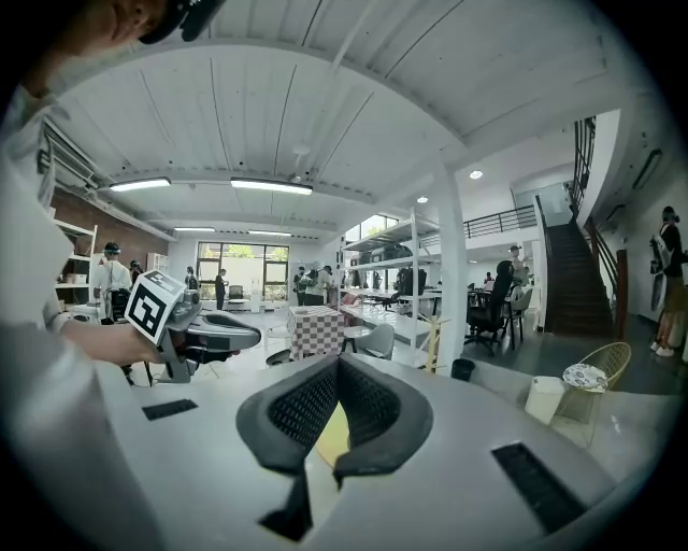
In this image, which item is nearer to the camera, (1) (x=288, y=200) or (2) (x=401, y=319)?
(2) (x=401, y=319)

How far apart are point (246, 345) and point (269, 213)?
13.846ft

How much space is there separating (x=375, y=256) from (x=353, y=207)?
1.701 m

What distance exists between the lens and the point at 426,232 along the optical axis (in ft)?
6.893

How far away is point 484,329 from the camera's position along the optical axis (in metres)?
1.549

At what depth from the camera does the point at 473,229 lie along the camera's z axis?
5781mm

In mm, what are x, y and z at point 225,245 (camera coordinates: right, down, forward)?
(-4155, -938, 5025)

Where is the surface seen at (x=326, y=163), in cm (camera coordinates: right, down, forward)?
(-22.9, -158.8, 209.9)

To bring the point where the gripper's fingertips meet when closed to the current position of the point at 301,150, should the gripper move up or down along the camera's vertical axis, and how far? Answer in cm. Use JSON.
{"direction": "up", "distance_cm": 139.6}

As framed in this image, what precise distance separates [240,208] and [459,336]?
469.5 centimetres

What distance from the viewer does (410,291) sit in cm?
167.5

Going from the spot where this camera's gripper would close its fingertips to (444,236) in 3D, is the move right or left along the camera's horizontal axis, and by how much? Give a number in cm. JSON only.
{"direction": "right", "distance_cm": 122.7}

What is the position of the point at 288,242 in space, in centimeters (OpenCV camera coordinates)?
(-195.1, -108.1, 572.4)

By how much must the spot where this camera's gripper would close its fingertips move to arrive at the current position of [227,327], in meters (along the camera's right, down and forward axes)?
(-0.167, 0.031, 0.103)

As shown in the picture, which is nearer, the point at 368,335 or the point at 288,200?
the point at 368,335

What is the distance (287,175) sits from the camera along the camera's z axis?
236.1 centimetres

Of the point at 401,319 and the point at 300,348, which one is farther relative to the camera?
the point at 401,319

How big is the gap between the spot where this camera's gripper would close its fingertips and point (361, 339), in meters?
1.575

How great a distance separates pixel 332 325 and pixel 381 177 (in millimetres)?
2413

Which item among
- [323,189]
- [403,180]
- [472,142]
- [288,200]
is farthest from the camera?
[288,200]

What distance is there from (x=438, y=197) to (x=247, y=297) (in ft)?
19.876

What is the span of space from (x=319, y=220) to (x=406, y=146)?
3062 millimetres

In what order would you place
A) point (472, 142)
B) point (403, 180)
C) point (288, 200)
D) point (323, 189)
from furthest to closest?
point (288, 200)
point (323, 189)
point (403, 180)
point (472, 142)

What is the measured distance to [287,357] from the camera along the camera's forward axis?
81.73 inches

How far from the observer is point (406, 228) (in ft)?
6.284

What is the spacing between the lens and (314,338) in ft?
6.190

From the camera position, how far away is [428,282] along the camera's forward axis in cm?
765.4
